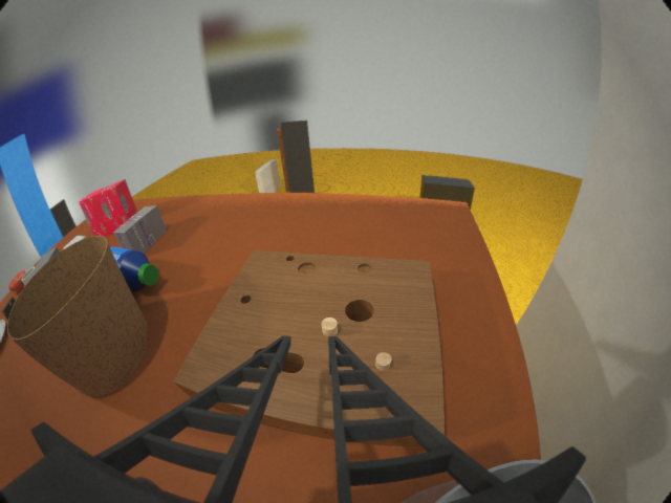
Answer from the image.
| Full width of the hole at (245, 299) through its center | 0.4 in |
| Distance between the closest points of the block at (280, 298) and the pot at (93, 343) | 3.6 in |
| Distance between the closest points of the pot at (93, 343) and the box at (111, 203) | 11.7 in |
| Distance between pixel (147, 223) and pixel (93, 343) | 12.4 in |
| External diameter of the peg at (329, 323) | 0.5 in |
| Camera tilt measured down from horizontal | 36° |
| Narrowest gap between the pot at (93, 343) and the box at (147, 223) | 4.9 in |
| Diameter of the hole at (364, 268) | 0.6 in |
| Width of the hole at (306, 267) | 0.8 in |
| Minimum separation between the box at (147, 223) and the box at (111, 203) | 4.2 in |
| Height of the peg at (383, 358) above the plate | 0.3 in |
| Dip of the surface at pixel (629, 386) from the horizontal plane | 90° |
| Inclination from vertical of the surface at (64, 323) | 4° |
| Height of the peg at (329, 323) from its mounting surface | 0.4 in |
